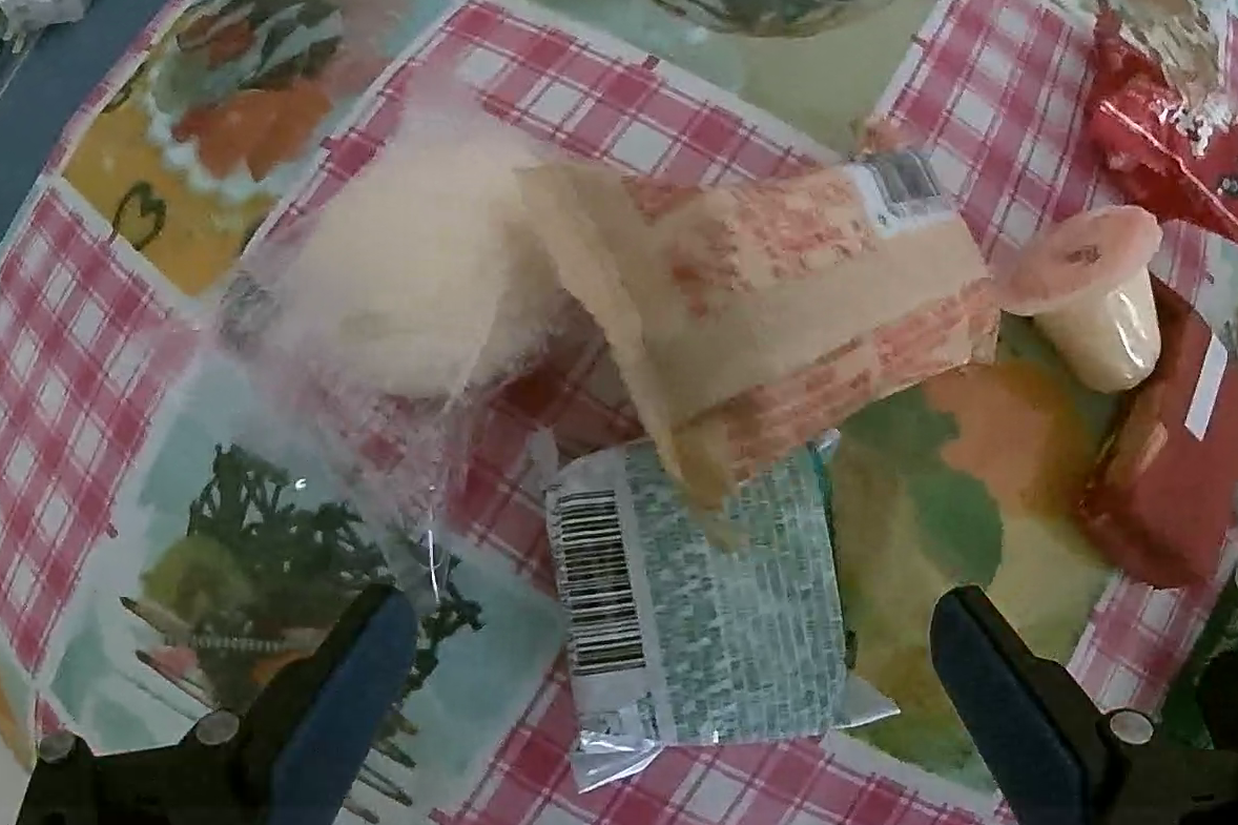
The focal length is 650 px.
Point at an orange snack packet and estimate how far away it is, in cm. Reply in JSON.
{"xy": [756, 312], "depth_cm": 8.6}
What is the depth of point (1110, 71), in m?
0.156
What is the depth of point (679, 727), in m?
0.108
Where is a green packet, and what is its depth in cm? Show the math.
Location: (703, 625)
Opposite edges: (569, 625), (833, 564)
Apparent size = √((833 - 569)² + (625 - 564)²) = 271 px
True size ≈ 5.0 cm
Distance from the camera = focal length · true size / apparent size = 650 · 5.0 / 271 = 12.0 cm
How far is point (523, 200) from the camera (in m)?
0.096
